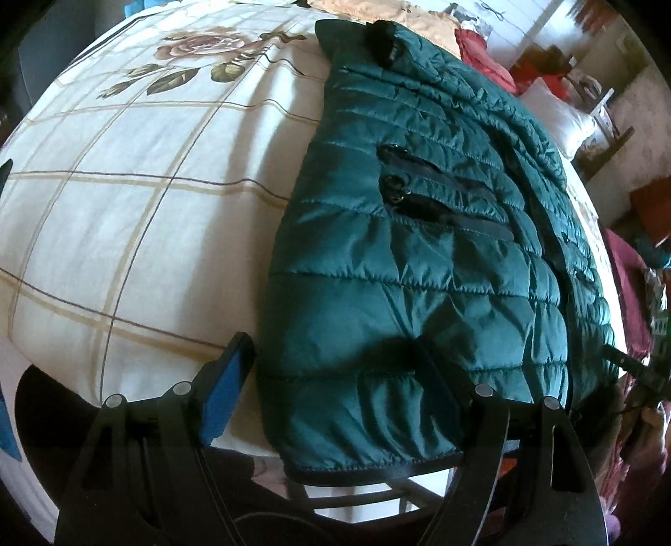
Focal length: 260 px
Which one is closer up, the spot at (x=446, y=368) or the spot at (x=227, y=100)?
Answer: spot at (x=446, y=368)
Which of the spot at (x=230, y=349) and the spot at (x=412, y=69) is the camera farther from?
Answer: spot at (x=412, y=69)
What distance separates the spot at (x=242, y=136) from the camera, in cm? Number only.
Answer: 16.5
how far away is the spot at (x=277, y=421) from the camera in this shot
Answer in cm. Number only.
Answer: 9.0
Could you check if the spot at (x=267, y=435) is closer to the camera than 6 cm?
Answer: No
